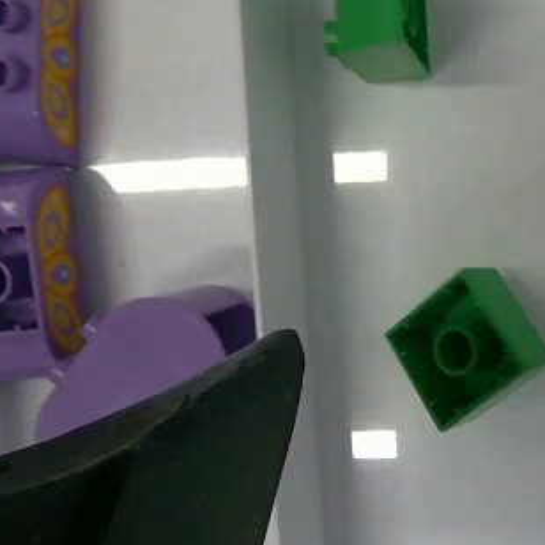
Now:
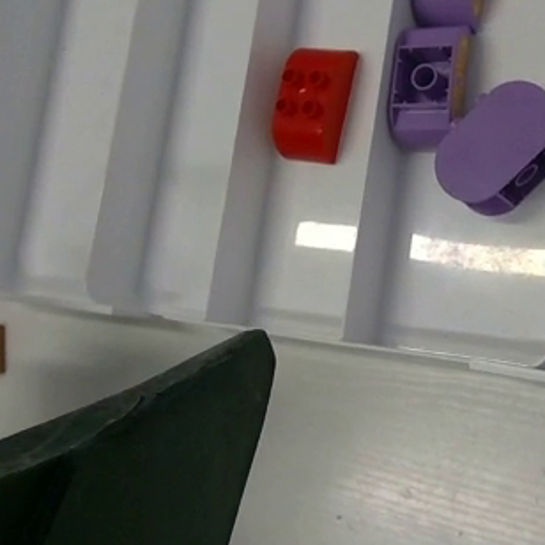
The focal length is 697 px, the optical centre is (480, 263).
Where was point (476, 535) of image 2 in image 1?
out of view
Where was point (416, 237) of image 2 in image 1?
hidden
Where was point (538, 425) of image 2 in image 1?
out of view
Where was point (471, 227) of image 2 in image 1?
hidden
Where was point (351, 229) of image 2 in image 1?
out of view
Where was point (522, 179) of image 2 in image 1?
hidden
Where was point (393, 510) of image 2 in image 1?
out of view
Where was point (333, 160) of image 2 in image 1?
out of view
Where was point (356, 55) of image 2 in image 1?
out of view
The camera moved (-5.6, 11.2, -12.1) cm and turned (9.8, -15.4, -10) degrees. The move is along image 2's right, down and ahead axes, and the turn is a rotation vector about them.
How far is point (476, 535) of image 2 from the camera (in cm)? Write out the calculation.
Same point in image 1: out of view, so can't triangulate
Estimated depth ≈ 33.0 cm
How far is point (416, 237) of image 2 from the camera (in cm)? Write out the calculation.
Same point in image 1: hidden, so can't triangulate
Estimated depth ≈ 35.6 cm
